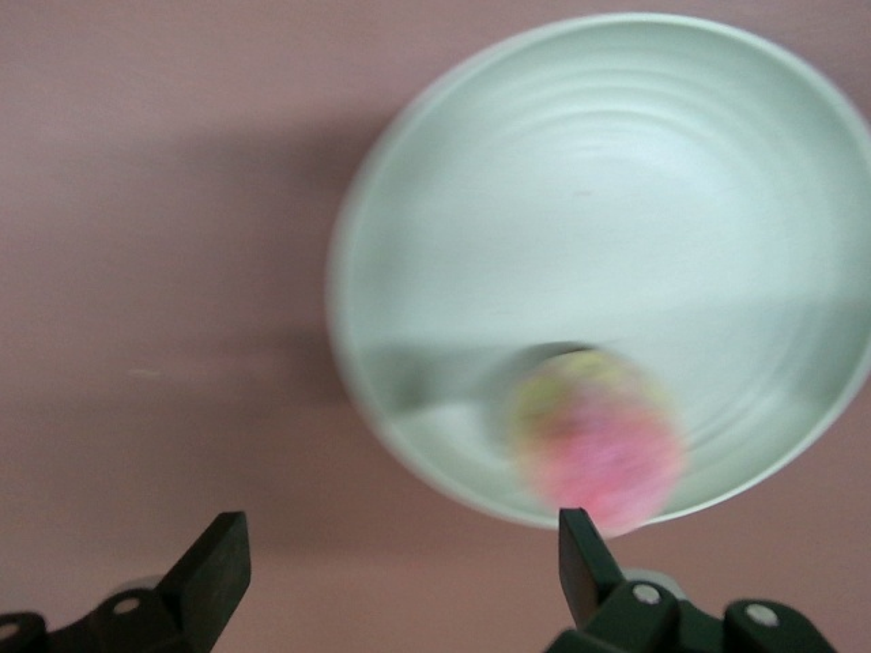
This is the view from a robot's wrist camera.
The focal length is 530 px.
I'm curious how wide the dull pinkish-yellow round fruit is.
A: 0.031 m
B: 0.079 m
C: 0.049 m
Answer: B
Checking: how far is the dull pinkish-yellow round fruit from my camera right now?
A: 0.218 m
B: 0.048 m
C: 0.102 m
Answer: A
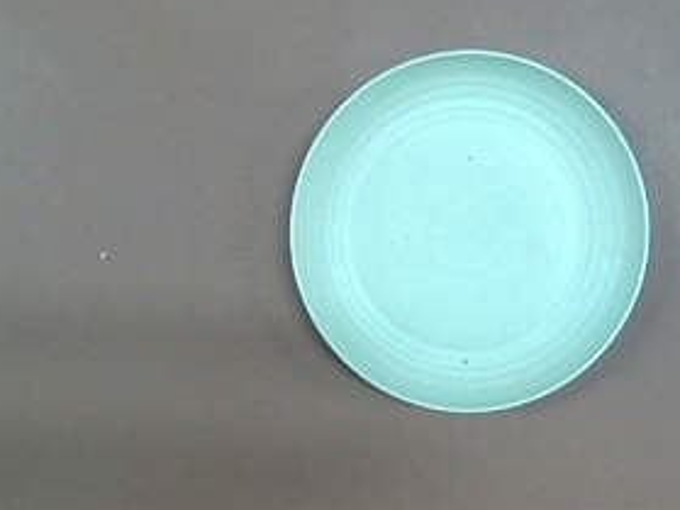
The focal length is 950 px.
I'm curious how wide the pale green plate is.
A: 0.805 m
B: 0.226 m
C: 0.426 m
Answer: B
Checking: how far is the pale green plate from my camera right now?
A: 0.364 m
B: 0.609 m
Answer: B
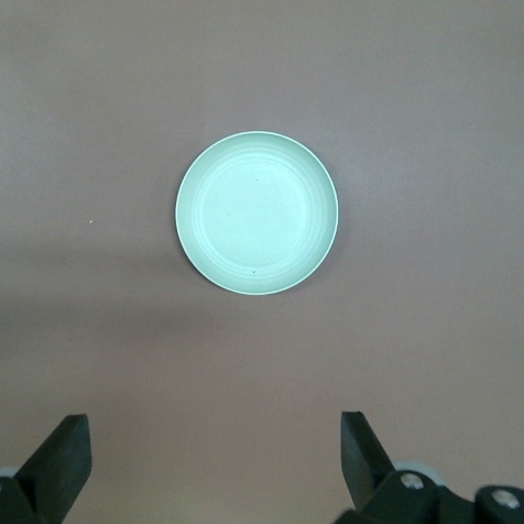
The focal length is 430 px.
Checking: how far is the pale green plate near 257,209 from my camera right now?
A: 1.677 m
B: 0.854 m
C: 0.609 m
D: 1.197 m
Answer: C
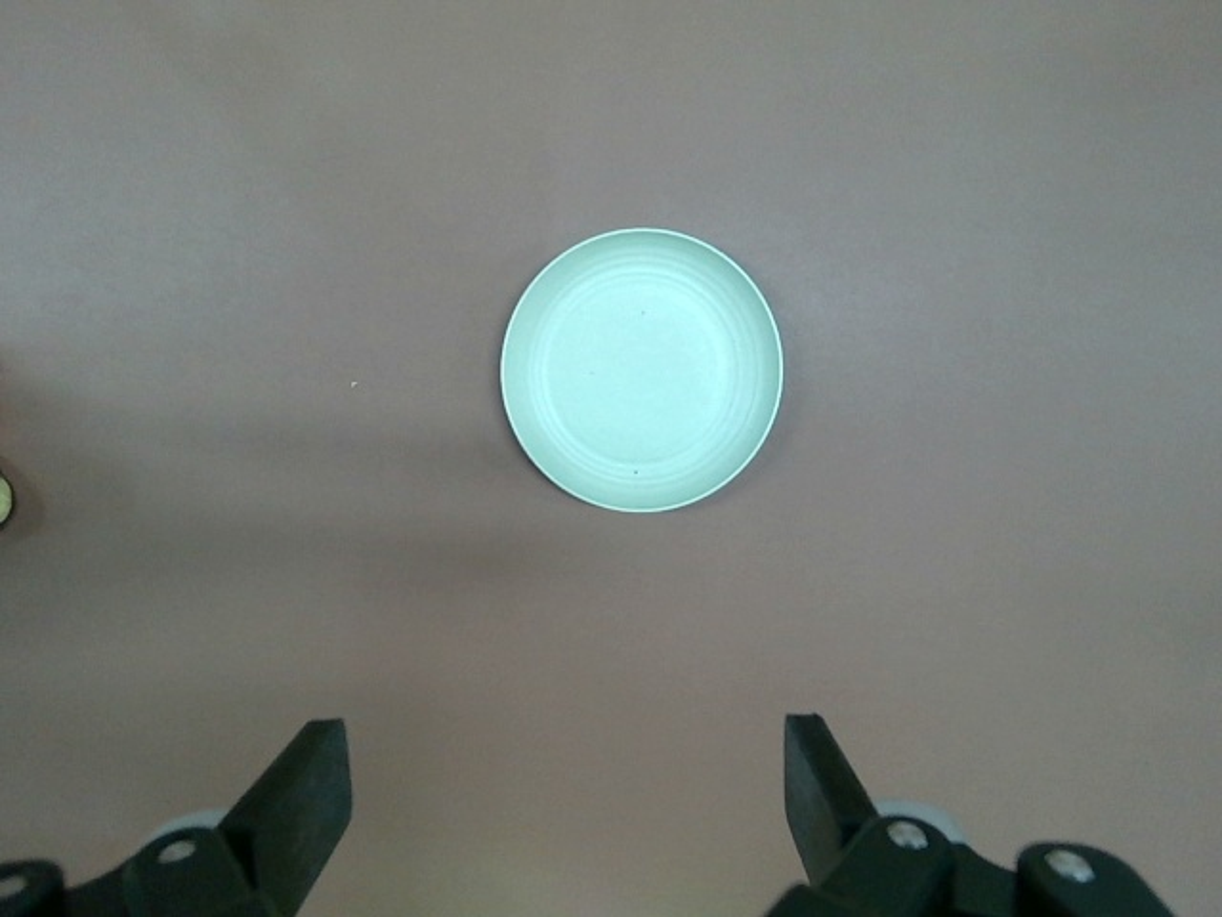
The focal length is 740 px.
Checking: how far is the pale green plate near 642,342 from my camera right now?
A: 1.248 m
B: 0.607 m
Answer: B
